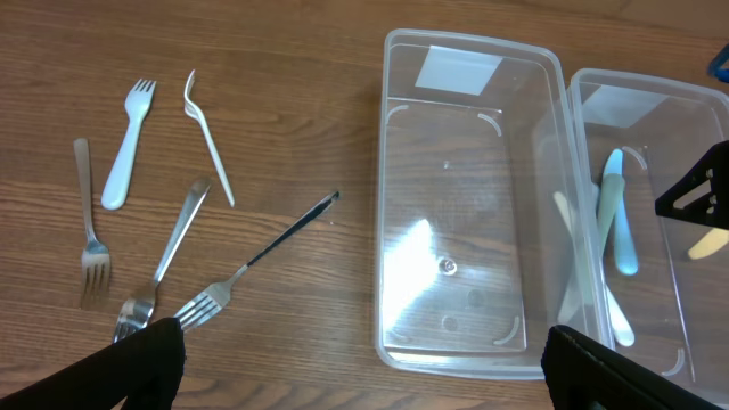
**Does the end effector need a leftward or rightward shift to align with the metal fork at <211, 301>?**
left

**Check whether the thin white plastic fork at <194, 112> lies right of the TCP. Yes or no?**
No

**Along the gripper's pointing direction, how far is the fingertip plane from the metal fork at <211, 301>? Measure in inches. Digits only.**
8.0

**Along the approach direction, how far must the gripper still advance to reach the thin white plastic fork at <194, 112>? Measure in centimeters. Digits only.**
34.7

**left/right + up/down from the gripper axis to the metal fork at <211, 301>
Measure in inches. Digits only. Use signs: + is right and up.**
[-5.8, -6.4]

